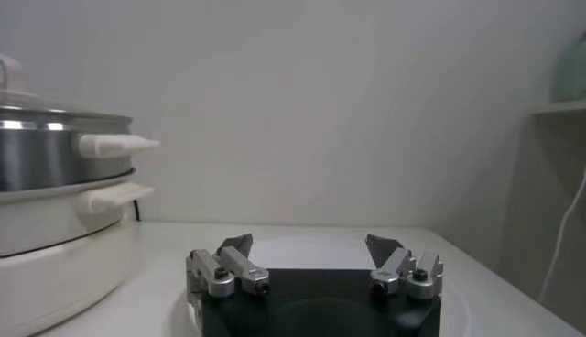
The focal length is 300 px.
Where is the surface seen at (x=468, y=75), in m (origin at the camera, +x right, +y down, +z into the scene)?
(0.376, -0.206, 0.651)

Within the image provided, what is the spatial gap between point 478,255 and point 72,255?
2.618 ft

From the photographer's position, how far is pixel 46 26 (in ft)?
2.060

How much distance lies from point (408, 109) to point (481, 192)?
264 mm

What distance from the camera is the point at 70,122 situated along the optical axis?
295 mm

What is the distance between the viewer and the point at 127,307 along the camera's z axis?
34.9 centimetres

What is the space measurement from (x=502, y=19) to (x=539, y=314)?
58.3cm

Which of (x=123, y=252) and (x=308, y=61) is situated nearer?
(x=123, y=252)

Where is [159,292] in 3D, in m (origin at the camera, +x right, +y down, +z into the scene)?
(-0.176, 0.158, 0.383)

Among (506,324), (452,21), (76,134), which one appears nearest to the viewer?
(76,134)

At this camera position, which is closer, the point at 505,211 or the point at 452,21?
the point at 452,21

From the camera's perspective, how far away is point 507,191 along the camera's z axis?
696 millimetres

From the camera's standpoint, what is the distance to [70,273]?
30.3 cm

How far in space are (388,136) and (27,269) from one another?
623mm

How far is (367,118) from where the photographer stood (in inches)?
26.00

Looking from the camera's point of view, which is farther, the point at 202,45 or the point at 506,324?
the point at 202,45

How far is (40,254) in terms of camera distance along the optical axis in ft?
0.922

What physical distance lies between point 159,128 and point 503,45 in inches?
30.15

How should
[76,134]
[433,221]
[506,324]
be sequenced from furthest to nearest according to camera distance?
1. [433,221]
2. [506,324]
3. [76,134]

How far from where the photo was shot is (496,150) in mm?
680

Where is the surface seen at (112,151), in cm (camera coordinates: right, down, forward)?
(-19.1, -1.9, 30.9)

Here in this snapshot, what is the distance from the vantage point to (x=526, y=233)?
0.712 metres

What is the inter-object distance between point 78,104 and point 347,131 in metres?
0.589
